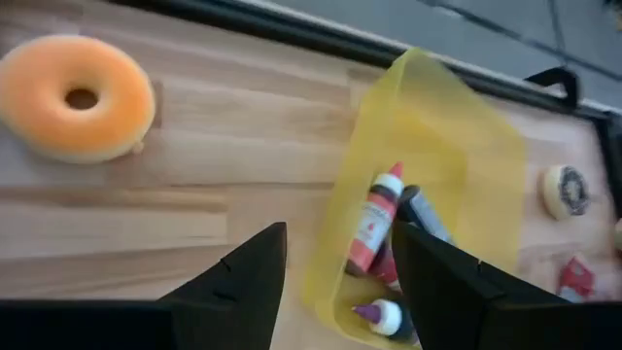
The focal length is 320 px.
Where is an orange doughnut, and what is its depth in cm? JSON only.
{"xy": [59, 64], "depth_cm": 18.4}
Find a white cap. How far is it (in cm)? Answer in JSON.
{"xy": [387, 326], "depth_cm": 26.3}
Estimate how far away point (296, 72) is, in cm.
30.5
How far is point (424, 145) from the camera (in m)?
0.368
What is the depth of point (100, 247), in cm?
20.5
